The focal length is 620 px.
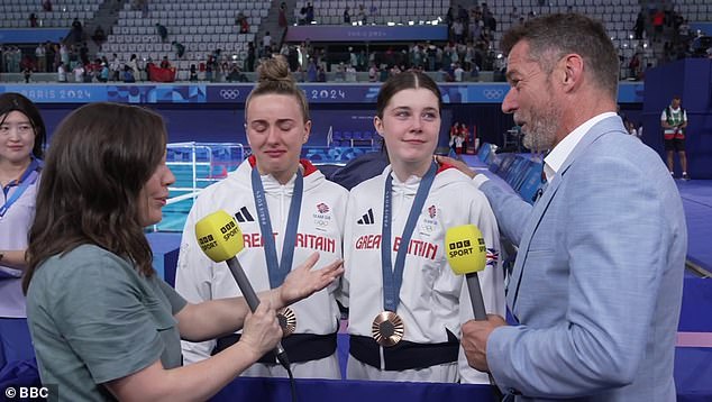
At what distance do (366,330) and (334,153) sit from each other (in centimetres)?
1459

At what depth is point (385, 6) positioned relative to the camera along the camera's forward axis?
2511cm

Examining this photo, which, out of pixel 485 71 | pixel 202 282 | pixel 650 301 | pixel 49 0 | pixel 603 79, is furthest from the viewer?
pixel 49 0

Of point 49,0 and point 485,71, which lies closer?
point 485,71

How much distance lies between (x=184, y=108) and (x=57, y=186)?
70.4 ft

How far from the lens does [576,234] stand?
1146mm

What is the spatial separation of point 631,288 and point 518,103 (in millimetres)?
534

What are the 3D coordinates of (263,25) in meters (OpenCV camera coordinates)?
(-3.61, -6.84, 24.16)

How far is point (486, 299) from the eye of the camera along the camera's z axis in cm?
201

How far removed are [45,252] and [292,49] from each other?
19862 millimetres

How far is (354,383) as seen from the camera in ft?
5.38

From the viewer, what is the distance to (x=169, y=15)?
969 inches

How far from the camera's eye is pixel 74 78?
20.0 meters

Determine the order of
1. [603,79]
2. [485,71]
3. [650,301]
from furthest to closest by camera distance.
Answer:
[485,71] → [603,79] → [650,301]

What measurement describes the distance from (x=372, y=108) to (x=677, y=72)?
32.1 ft

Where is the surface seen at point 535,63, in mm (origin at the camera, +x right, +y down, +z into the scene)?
(400, -307, 1387)

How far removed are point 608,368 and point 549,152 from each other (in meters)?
0.55

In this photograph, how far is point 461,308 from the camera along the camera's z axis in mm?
1993

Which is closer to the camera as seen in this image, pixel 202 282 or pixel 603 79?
pixel 603 79

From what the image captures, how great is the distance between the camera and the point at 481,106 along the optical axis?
20.3 m

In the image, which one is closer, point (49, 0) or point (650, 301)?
point (650, 301)

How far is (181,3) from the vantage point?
25359mm

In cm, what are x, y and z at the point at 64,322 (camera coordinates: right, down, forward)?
(-54, 23, 116)
